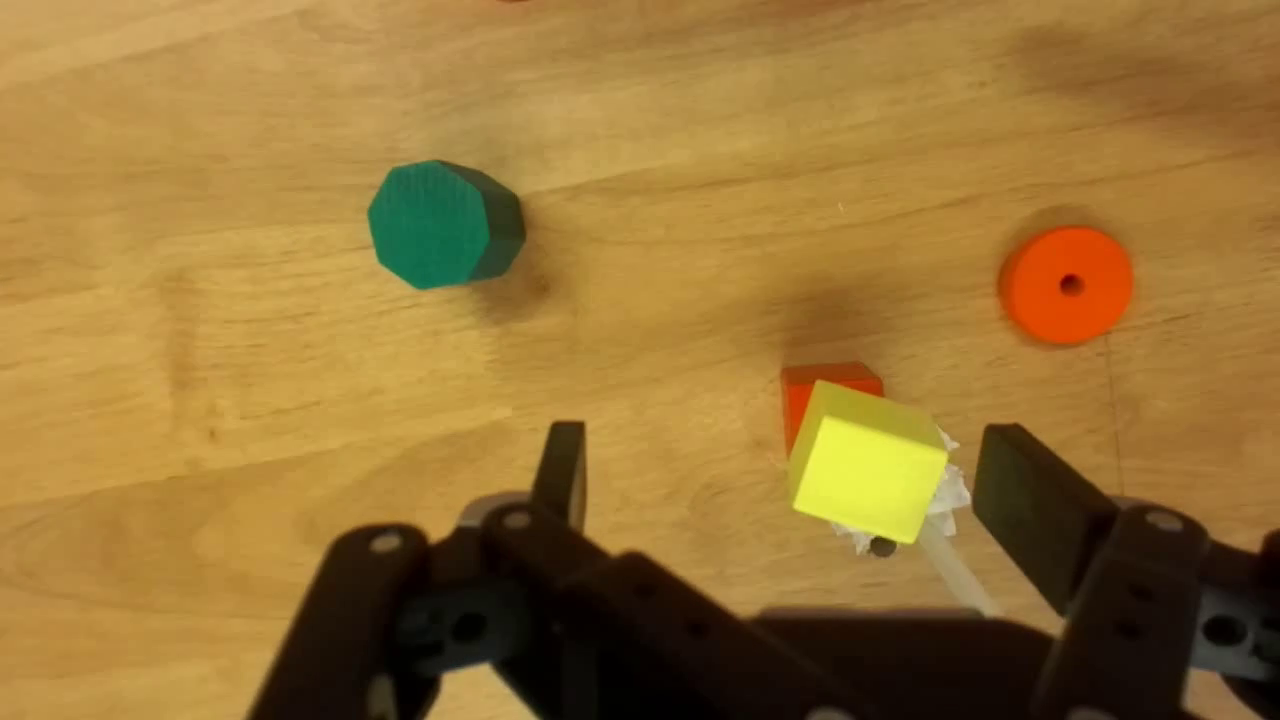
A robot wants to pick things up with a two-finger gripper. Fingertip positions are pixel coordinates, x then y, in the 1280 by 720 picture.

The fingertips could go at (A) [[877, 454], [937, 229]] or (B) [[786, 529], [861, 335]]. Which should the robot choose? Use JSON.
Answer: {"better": "B", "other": "finger_hits_object"}

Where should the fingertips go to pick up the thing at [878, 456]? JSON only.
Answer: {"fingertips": [[711, 434], [994, 454]]}

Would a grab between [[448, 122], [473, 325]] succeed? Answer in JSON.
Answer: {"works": true}

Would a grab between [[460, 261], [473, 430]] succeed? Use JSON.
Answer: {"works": false, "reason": "finger_hits_object"}

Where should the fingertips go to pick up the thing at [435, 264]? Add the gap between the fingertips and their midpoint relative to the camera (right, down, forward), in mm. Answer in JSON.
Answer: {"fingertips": [[462, 135], [462, 314]], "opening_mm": 59, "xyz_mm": [-61, -46, 247]}

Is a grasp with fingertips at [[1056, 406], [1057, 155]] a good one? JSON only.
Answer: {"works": true}

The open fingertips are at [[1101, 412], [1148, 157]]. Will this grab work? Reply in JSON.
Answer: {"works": false, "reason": "slips"}

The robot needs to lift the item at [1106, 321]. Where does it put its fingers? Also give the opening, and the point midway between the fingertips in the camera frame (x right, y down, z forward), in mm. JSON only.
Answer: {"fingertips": [[1037, 370], [1079, 194]], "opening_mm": 57, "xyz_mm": [133, -26, 236]}

